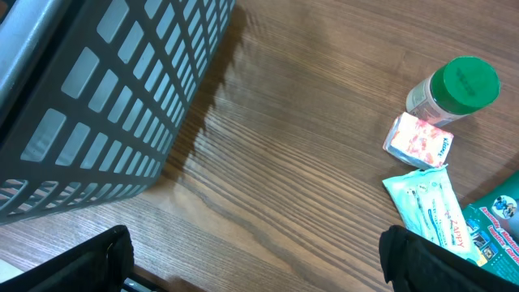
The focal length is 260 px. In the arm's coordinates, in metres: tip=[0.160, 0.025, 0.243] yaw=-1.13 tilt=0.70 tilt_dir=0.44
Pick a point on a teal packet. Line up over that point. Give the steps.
Teal packet: at (420, 191)
Where the gripper would land: (257, 220)
Gap right in the image ≈ 0.204 m
Gap up in the image ≈ 0.037 m
Image right, in the arm's axes = (cos(yaw), sin(yaw)) = (cos(-1.13), sin(-1.13)) = (0.427, -0.904)
Image up, in the arm's axes = (-sin(yaw), cos(yaw)) = (0.904, 0.427)
Move = gap right × image right + gap up × image up = 0.204 × (0.427, -0.904) + 0.037 × (0.904, 0.427) = (0.121, -0.169) m
Target = tip + move = (0.160, 0.025) + (0.121, -0.169) = (0.281, -0.144) m
Distance to move = √(0.121² + (-0.169)²) = 0.208 m
Lined up before the move (within 0.02 m)? 0.208 ≥ 0.02, so no
